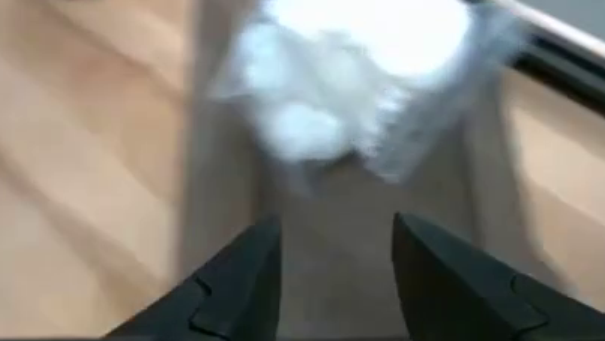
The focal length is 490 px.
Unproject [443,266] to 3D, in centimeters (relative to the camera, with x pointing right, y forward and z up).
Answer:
(2.3, 8.0, -1.6)

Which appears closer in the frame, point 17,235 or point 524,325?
point 524,325

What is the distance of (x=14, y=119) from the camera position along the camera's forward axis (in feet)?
1.063

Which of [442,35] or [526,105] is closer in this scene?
[442,35]

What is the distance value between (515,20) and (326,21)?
0.084m

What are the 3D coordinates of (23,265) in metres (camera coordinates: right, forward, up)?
(-0.163, 0.285, -0.055)

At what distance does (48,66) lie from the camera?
1.101 ft

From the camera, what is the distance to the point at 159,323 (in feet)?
0.202

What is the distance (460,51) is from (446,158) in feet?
0.222

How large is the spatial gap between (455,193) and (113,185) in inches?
7.77

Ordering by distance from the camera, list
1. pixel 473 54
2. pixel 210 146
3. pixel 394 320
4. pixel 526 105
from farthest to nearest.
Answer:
pixel 210 146 → pixel 526 105 → pixel 394 320 → pixel 473 54

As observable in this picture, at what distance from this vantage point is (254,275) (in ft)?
0.248

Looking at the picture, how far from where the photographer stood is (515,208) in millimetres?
250

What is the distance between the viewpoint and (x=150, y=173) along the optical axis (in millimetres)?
292

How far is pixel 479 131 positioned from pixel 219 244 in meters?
0.155

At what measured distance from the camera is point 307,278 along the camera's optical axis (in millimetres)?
255

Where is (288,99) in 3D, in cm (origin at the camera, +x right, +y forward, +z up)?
(-0.7, 24.9, 3.6)

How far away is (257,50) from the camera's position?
0.243 m

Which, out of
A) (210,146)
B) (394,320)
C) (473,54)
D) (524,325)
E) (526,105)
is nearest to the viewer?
(524,325)

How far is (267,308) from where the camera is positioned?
3.31 inches

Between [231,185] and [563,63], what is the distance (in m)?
0.191
